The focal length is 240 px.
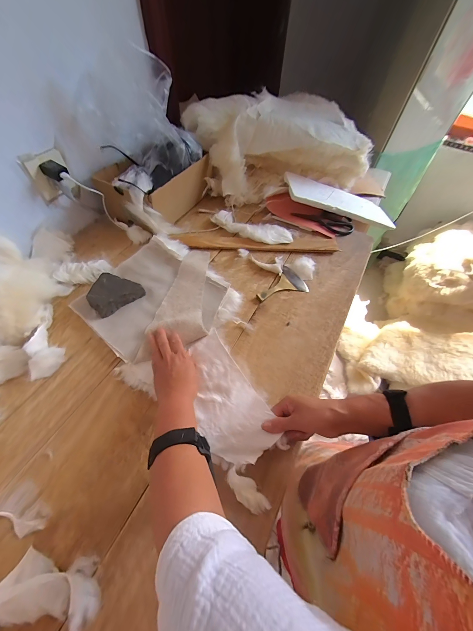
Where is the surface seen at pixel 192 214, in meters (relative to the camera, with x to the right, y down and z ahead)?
(-0.140, -0.318, 0.760)

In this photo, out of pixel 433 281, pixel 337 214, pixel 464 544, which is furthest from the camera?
pixel 433 281

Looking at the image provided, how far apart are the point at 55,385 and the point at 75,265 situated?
0.30 meters

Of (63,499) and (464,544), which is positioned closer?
(464,544)

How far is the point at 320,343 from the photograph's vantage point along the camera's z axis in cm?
53.1

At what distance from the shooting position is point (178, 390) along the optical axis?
39.3 centimetres

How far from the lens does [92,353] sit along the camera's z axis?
0.48 metres

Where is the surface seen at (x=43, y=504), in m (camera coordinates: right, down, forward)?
(-0.285, 0.278, 0.356)

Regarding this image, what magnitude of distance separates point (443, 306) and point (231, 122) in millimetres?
1576

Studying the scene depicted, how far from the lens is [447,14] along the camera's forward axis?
90.9 centimetres

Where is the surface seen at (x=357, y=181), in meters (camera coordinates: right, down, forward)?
(0.473, -0.525, 0.944)

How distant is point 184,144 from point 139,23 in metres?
0.28

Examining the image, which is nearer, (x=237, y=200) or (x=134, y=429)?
(x=134, y=429)

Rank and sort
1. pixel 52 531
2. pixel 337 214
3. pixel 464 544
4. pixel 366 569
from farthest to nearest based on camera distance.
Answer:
pixel 337 214 > pixel 52 531 > pixel 366 569 > pixel 464 544

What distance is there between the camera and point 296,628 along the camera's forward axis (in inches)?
5.45

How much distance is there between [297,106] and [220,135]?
288 mm

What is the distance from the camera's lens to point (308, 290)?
0.61m

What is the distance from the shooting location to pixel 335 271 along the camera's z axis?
66.5cm

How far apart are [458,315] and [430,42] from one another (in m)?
1.34

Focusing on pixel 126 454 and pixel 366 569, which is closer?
pixel 366 569

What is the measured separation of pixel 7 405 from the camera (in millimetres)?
435

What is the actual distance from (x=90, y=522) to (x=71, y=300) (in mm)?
438

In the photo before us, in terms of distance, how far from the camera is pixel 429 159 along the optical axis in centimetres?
140.6
